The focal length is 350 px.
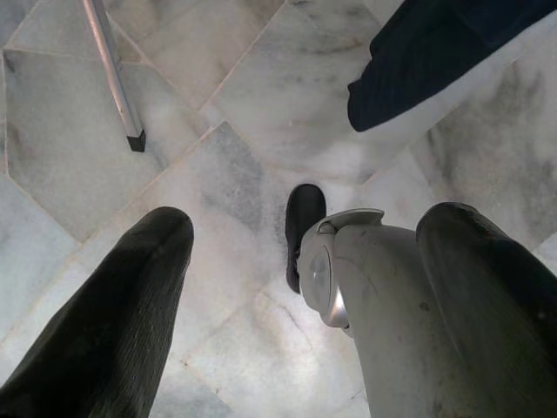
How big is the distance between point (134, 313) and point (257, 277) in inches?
21.56

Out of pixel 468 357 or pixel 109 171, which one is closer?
pixel 468 357

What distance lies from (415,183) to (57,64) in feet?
2.031

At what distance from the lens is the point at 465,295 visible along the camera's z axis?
78 millimetres

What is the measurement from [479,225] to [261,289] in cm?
54.3

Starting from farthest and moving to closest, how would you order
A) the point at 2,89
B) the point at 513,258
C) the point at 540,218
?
the point at 540,218, the point at 2,89, the point at 513,258

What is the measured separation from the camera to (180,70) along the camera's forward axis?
0.560 metres

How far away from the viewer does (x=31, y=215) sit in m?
0.569

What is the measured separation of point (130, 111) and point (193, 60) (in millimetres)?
129

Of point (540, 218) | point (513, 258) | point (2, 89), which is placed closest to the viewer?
point (513, 258)

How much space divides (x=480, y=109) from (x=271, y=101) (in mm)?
361

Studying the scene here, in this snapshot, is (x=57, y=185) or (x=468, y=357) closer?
(x=468, y=357)

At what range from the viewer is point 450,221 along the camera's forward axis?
0.091 meters

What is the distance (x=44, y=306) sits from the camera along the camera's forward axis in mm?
586

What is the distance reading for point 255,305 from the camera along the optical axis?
23.90 inches

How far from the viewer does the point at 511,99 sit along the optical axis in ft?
1.991

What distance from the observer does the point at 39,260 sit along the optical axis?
576 millimetres

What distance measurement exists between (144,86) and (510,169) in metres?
0.640

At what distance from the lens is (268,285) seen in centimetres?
60.4

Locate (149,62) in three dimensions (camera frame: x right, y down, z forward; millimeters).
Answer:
(-210, -238, 555)

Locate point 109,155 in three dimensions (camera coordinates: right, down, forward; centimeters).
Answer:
(-27.9, -9.1, 56.7)

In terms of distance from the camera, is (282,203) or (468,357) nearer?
(468,357)

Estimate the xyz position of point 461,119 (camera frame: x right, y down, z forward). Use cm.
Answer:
(31.2, -15.9, 60.3)
